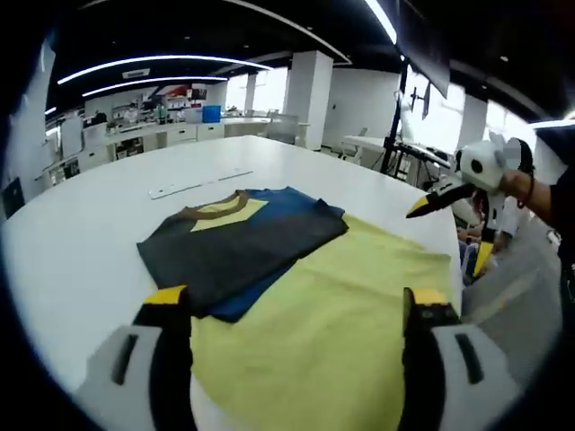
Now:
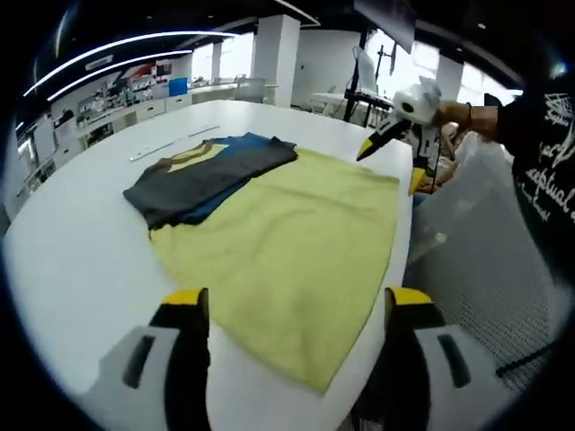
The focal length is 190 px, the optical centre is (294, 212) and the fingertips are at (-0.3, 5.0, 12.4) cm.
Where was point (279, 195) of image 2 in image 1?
[331, 288]
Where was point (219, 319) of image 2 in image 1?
out of view
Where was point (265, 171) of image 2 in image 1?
[312, 249]
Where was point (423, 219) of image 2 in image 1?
[474, 307]
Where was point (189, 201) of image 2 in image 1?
[220, 285]
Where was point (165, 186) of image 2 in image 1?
[190, 252]
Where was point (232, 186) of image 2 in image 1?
[274, 270]
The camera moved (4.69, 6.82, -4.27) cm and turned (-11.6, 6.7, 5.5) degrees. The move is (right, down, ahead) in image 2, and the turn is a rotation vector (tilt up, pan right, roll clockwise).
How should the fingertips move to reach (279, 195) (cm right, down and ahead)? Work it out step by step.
In image 1: (331, 288)
Lens distortion: too large to triangulate
Estimated depth ≈ 27.7 cm
Right of the camera = (x - centre x) * depth / focal length = (279 - 294) * 27.7 / 190 = -2.2 cm
Down from the camera = (y - centre y) * depth / focal length = (195 - 212) * 27.7 / 190 = -2.5 cm
From the fingertips = (right, down, depth) - fingertips = (-2.2, -2.5, 27.7) - (-0.3, 5.0, 12.4) = (-1.9, -7.5, 15.3) cm
Between the fingers? no
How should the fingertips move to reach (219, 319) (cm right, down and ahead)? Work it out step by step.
In image 1: out of view, so can't triangulate
Estimated depth ≈ 13.3 cm
Right of the camera ≈ -6.4 cm
Down from the camera ≈ 9.1 cm
From the fingertips = (right, down, depth) - fingertips = (-6.4, 9.1, 13.3) - (-0.3, 5.0, 12.4) = (-6.1, 4.1, 0.9) cm
Between the fingers? no
